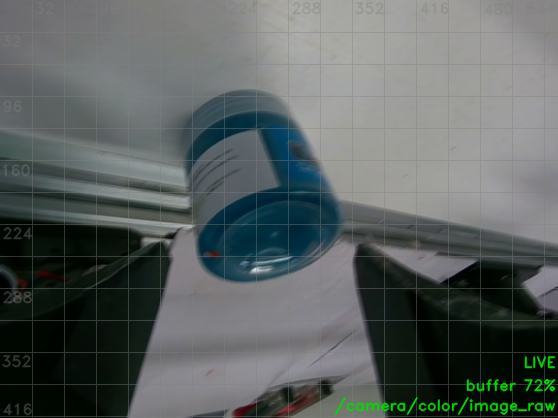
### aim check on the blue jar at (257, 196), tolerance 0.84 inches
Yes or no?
no

